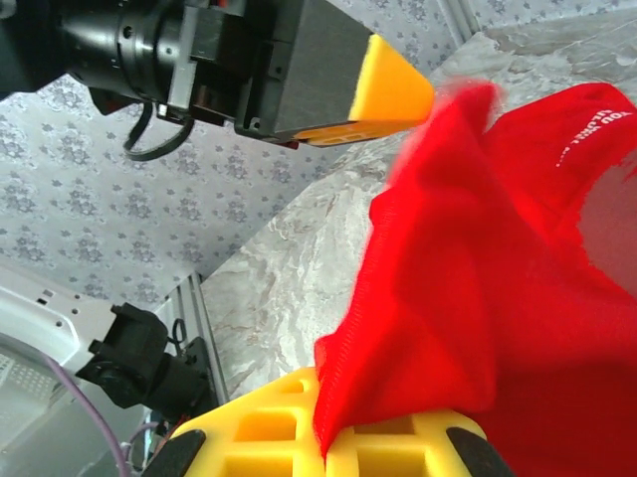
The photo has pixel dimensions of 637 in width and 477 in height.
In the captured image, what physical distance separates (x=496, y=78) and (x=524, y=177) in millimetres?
280

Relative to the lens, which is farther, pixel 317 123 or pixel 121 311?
pixel 121 311

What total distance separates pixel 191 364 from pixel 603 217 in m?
0.494

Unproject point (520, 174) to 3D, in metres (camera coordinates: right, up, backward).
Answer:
(0.199, 0.064, -0.384)

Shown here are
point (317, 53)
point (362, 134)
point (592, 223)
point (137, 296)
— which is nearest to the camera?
point (317, 53)

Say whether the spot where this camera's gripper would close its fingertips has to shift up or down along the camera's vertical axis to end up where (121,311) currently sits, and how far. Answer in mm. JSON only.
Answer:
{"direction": "down", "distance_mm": 45}

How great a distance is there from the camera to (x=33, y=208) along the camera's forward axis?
610mm

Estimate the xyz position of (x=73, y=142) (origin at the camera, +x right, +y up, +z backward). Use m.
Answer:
(-0.384, 0.150, -0.600)

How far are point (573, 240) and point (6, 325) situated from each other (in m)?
0.502

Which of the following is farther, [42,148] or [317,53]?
[42,148]

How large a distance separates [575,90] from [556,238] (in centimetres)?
22.0

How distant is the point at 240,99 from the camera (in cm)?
17.8

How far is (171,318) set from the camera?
67.2 cm

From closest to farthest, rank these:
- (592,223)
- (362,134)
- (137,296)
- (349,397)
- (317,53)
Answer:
(349,397)
(317,53)
(362,134)
(592,223)
(137,296)

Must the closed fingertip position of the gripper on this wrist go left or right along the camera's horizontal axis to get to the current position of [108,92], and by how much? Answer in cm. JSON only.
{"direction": "left", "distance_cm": 12.1}

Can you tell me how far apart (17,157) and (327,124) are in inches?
24.60

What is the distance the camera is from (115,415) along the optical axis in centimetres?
57.3

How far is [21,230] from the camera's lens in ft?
2.016

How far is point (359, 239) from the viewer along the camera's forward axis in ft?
1.671

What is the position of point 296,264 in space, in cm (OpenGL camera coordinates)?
(-3.4, -3.7, -55.8)

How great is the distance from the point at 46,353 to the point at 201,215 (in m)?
0.381

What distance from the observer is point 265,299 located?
0.546 meters

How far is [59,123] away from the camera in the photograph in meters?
0.584

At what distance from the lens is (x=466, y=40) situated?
77.9 cm

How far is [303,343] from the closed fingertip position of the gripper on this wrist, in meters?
0.357

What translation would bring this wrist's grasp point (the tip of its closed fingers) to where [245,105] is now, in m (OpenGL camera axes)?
(-0.035, 0.096, -0.081)

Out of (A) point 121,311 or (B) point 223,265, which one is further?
(B) point 223,265
